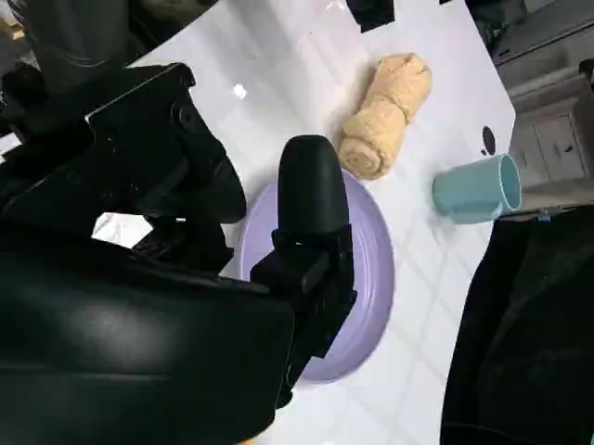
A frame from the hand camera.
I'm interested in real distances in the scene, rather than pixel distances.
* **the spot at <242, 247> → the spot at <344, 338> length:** 16.2 cm
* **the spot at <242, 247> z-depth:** 29.5 cm
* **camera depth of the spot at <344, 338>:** 38.1 cm
